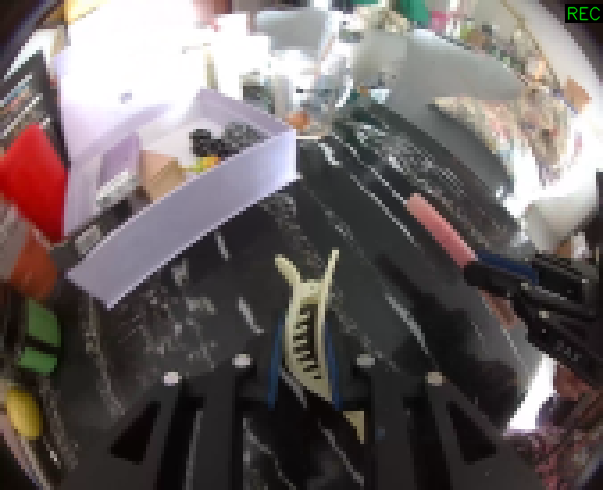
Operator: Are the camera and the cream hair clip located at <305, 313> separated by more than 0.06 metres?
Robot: yes
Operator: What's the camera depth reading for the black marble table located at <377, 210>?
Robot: 0.211 metres
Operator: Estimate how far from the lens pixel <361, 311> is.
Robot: 0.162 metres
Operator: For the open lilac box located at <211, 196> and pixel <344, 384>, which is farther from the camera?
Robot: the open lilac box located at <211, 196>
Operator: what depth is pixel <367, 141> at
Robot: 0.274 metres
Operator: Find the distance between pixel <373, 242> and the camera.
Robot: 0.192 metres
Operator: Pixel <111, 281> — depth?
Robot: 0.139 metres
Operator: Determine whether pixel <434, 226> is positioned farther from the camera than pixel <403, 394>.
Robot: yes
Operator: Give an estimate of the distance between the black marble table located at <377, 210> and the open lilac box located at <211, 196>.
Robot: 0.149 metres
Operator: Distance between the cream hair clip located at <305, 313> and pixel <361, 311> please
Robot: 0.066 metres
